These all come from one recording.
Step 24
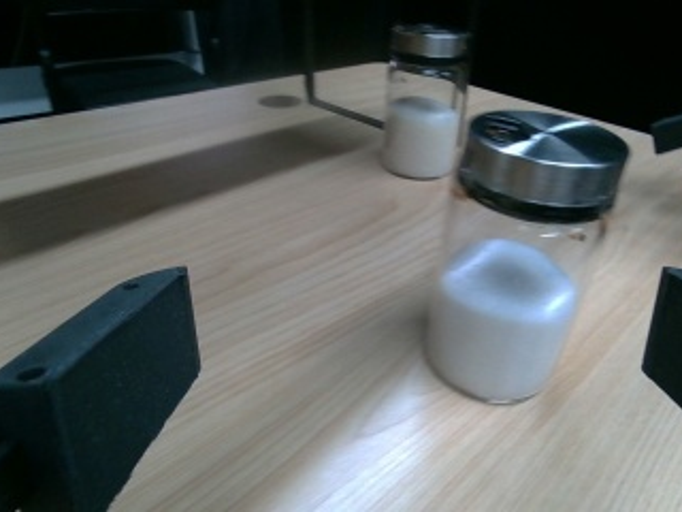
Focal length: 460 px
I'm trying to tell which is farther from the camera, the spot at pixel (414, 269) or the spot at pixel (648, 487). spot at pixel (414, 269)
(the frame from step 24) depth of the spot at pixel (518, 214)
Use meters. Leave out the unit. 0.173
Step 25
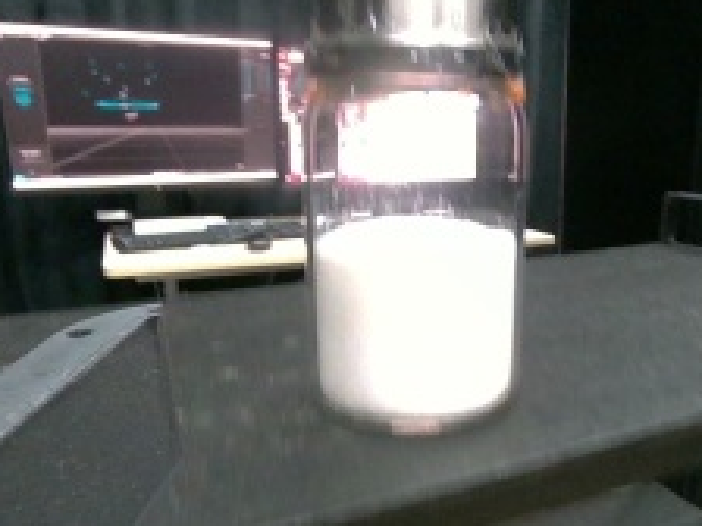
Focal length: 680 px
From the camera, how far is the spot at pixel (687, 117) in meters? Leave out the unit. 1.253
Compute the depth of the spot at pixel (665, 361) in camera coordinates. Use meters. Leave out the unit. 0.230
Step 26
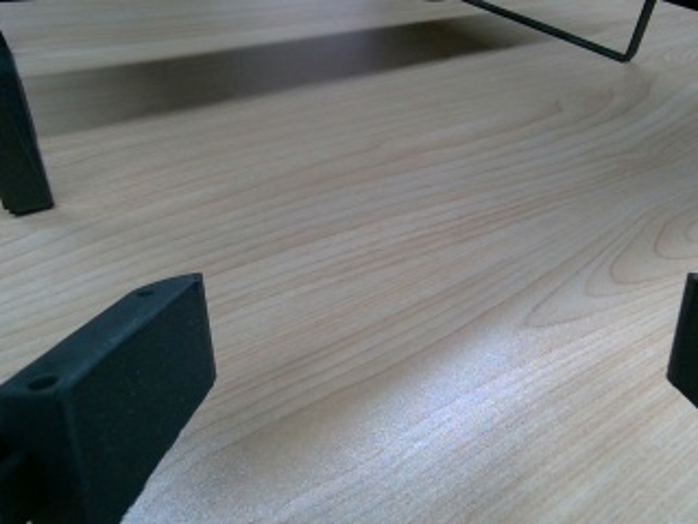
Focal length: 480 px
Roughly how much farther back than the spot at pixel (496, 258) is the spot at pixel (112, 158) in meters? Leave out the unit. 0.061
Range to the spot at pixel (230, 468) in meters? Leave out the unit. 0.154
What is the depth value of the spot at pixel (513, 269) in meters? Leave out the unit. 0.225
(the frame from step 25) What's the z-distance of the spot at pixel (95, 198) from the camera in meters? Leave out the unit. 2.085
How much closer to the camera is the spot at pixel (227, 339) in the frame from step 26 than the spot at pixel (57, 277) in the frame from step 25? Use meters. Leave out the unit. 1.899
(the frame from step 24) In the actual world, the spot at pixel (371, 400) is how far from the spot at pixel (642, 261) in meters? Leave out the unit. 0.238
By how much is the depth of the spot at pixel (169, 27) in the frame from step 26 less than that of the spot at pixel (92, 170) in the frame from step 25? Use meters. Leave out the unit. 1.352
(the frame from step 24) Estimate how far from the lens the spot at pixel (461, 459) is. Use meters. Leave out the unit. 0.188
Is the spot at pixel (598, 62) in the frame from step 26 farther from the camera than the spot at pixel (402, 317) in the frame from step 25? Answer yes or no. Yes.
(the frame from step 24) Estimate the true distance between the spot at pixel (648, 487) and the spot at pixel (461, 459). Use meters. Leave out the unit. 0.076
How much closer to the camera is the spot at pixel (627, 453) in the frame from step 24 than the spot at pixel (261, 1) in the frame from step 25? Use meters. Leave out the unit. 1.982
